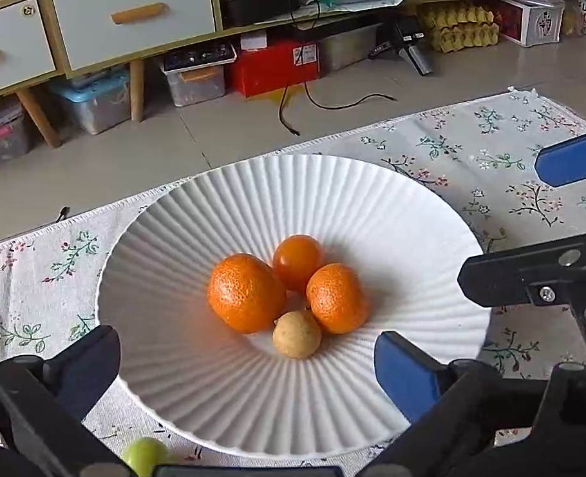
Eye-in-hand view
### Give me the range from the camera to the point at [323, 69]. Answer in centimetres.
Looks like 127.4cm.

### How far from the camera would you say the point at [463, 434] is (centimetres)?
7.4cm from the camera.

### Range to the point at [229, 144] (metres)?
Estimated at 1.046m.

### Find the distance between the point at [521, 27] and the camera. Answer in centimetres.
143.0cm.

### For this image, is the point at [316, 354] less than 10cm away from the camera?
Nope.

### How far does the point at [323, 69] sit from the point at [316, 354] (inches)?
Just about 45.4in.

